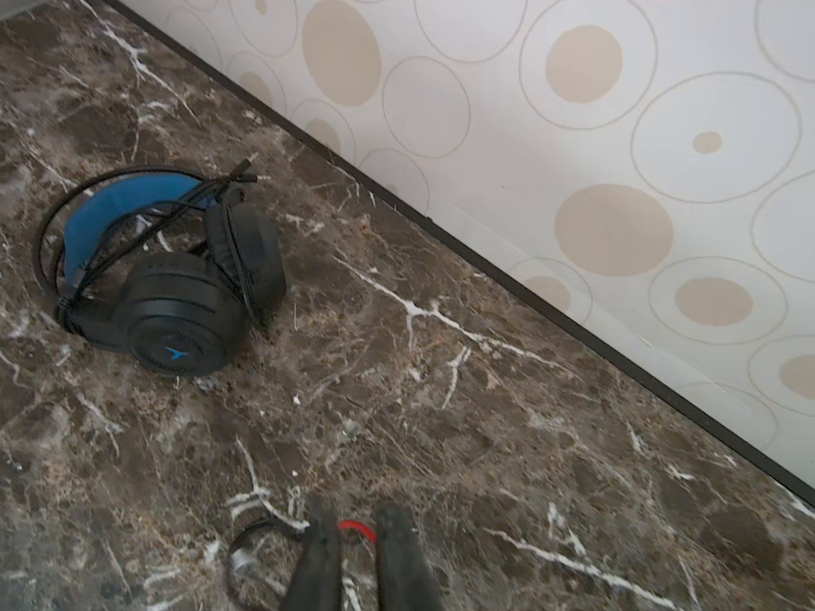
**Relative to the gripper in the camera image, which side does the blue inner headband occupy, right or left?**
left

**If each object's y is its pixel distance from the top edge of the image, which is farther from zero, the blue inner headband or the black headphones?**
the black headphones

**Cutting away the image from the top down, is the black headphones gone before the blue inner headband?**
no

